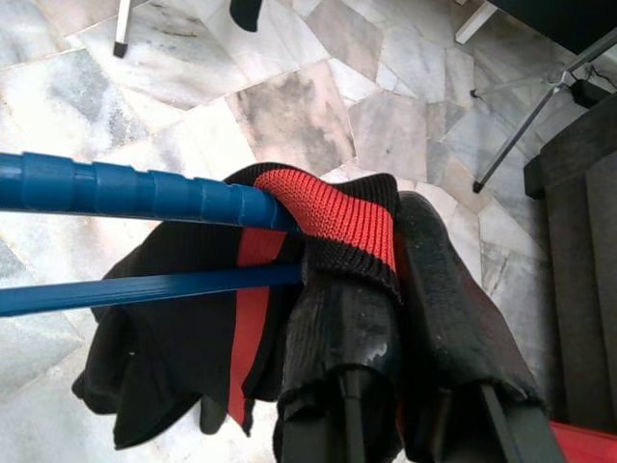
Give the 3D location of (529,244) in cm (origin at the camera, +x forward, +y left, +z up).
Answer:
(123.2, -70.0, -5.5)

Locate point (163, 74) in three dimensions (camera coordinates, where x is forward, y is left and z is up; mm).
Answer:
(945, 353, 370)

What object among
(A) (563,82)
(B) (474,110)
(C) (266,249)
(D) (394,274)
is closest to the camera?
(D) (394,274)

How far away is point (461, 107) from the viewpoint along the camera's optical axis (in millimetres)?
1334

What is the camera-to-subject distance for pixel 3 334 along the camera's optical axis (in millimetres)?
676

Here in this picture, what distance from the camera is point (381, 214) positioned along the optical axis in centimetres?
7.1

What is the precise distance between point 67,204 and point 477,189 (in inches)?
50.07

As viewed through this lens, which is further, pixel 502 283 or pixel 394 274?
pixel 502 283

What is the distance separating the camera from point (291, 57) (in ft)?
3.66

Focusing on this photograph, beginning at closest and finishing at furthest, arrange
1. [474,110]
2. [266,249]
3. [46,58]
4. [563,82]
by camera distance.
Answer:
1. [266,249]
2. [46,58]
3. [563,82]
4. [474,110]

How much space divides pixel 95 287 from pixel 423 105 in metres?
1.30

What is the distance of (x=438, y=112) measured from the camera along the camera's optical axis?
1.28 meters

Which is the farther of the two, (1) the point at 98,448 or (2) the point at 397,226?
(1) the point at 98,448

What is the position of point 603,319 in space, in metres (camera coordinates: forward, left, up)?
(0.906, -0.688, -0.215)

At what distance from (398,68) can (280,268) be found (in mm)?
1314

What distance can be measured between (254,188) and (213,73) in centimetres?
101.1

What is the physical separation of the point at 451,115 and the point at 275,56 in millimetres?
617

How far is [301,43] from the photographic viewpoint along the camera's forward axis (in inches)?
45.15

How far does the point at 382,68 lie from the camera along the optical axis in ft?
4.09

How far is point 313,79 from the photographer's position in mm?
1118

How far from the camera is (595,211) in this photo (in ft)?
3.30

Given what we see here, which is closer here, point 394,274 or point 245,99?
point 394,274

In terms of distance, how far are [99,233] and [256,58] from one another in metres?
0.62
